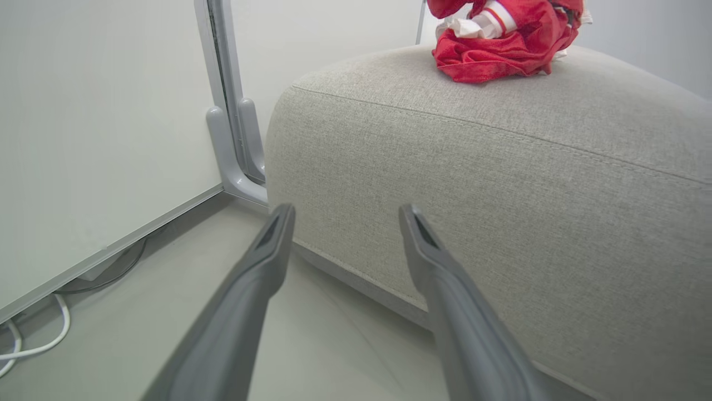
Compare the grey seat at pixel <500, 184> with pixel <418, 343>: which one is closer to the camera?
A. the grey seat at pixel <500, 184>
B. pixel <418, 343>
A
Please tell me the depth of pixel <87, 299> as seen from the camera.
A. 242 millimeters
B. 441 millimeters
B
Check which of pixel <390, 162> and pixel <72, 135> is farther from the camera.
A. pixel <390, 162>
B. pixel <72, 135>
B
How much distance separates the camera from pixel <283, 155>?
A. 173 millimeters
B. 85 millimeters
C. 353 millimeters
C
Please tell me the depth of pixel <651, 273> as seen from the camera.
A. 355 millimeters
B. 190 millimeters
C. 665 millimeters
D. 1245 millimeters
B
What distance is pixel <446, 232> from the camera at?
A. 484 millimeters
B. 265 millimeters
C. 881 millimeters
B
